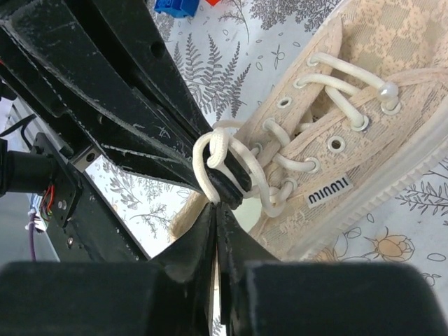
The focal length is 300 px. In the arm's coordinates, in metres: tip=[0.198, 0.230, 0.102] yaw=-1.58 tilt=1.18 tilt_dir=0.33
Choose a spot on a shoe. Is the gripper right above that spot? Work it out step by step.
Shoe: at (389, 87)
Where the gripper would land: (259, 211)
Gap right in the picture ≈ 0.074 m
Gap up in the picture ≈ 0.056 m
Picture right, in the arm's axes = (cos(yaw), sin(yaw)) = (cos(-1.58), sin(-1.58)) = (-0.009, -1.000)
Picture up, in the arm's axes = (-sin(yaw), cos(yaw)) = (1.000, -0.009)
Move = gap right × picture right + gap up × picture up = 0.074 × (-0.009, -1.000) + 0.056 × (1.000, -0.009) = (0.055, -0.075) m
Target = tip + move = (0.198, 0.230) + (0.055, -0.075) = (0.253, 0.155) m
Distance to move = √(0.055² + (-0.075)²) = 0.093 m
Lined up (within 0.02 m)? 0.093 ≥ 0.02, so no
